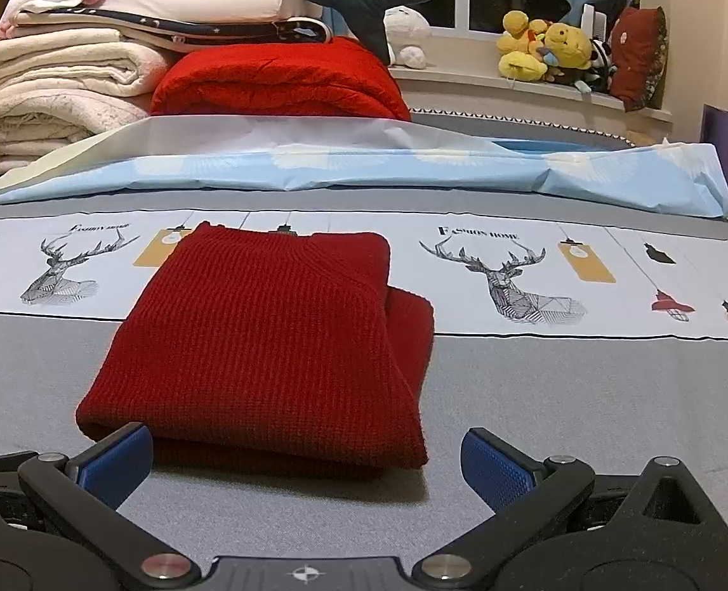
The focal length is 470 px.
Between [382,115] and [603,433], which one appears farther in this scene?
[382,115]

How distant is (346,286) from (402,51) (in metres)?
1.26

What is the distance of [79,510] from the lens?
61mm

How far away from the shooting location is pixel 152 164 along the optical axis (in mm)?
890

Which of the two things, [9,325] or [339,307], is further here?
[9,325]

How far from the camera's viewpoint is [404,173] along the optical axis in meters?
0.88

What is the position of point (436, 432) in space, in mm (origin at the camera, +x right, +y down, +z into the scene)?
(60, 110, 373)

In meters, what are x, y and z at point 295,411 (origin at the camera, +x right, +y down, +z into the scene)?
(-0.044, 0.076, 0.303)

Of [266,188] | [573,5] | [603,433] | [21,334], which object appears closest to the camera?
[603,433]

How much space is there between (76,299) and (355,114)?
67.3 centimetres

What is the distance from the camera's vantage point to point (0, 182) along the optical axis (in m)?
0.85

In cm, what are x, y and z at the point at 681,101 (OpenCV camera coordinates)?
(110.1, -65.9, 124.9)

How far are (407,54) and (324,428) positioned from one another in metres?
1.39

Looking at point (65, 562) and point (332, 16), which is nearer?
point (65, 562)

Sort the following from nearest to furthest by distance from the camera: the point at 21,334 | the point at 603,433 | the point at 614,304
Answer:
1. the point at 603,433
2. the point at 21,334
3. the point at 614,304

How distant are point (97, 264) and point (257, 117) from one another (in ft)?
1.68

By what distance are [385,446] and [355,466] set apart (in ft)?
0.15

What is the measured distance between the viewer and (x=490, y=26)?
2.03 meters

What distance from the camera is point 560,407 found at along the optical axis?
399 mm

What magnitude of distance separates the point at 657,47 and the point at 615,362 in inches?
54.18

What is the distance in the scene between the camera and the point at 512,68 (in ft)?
4.44

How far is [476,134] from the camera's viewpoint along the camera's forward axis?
3.894 ft

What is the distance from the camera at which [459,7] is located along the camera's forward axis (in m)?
1.99
